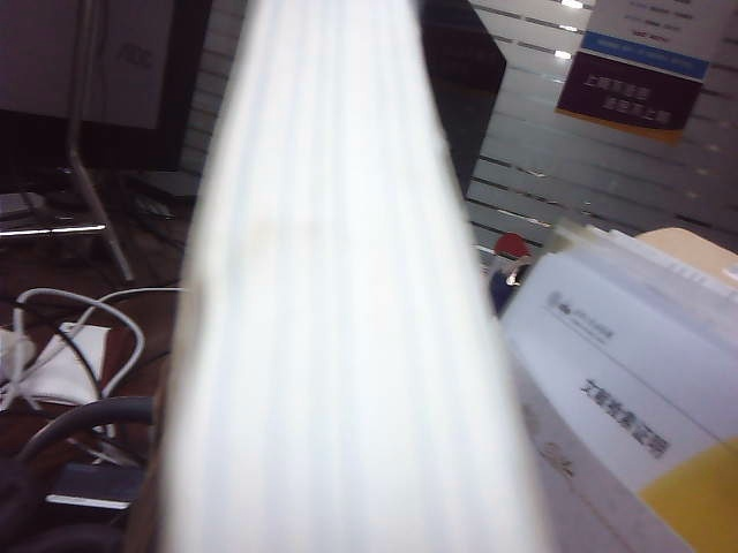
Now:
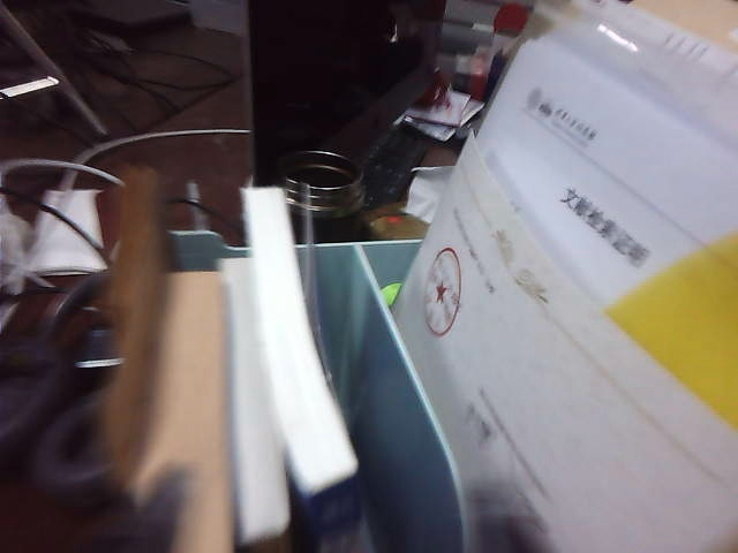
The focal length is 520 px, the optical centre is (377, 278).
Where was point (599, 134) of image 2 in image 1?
[616, 334]
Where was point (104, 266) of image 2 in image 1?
[93, 399]
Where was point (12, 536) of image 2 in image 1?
out of view
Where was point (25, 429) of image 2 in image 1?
out of view
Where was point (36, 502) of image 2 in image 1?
out of view
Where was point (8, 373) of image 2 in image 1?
out of view
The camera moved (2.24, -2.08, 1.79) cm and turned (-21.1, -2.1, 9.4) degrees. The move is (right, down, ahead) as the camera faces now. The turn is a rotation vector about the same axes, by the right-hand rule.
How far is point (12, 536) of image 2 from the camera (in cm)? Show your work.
In image 1: out of view, so can't triangulate
Depth ≈ 32.5 cm
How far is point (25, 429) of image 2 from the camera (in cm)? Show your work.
In image 1: out of view, so can't triangulate
Depth ≈ 33.6 cm
